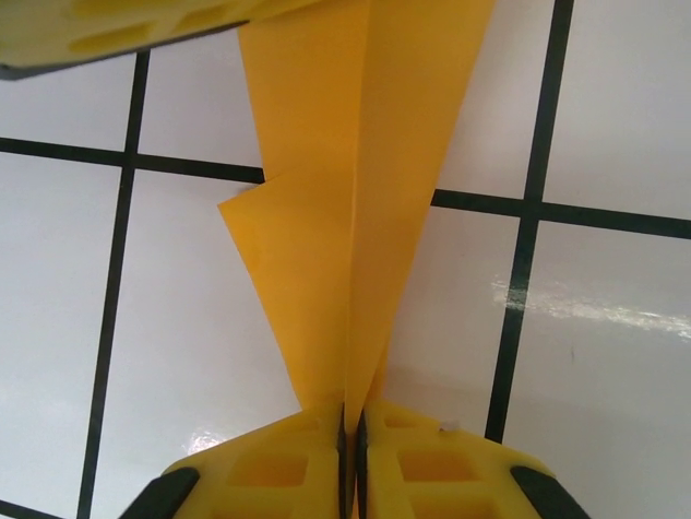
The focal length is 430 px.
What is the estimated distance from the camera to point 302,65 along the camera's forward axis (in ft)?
0.33

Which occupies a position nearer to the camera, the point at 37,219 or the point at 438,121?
the point at 438,121

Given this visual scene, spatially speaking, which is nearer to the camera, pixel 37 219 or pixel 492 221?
pixel 492 221

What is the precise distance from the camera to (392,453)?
0.218 ft

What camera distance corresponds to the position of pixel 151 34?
5.4 cm

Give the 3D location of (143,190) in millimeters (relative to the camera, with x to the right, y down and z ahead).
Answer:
(-52, -18, 111)

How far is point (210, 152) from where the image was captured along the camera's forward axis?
108 mm

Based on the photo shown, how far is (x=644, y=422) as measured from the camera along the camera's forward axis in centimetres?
9.1

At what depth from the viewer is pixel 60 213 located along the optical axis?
0.12m

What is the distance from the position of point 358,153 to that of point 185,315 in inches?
2.32

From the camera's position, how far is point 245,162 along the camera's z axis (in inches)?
4.18

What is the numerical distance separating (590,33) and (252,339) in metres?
0.10

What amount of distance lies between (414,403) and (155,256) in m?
0.07

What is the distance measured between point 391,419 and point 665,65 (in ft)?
0.30

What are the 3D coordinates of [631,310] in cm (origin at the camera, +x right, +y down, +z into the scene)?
(6.1, 1.1, 9.1)

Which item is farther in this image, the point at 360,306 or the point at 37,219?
the point at 37,219

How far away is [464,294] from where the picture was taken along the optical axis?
9.7cm

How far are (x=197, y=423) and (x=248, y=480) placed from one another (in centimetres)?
4.7

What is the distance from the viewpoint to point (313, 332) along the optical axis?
0.10m

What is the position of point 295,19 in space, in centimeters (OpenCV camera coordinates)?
(-1.2, -5.6, 10.1)

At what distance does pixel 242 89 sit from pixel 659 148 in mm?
95
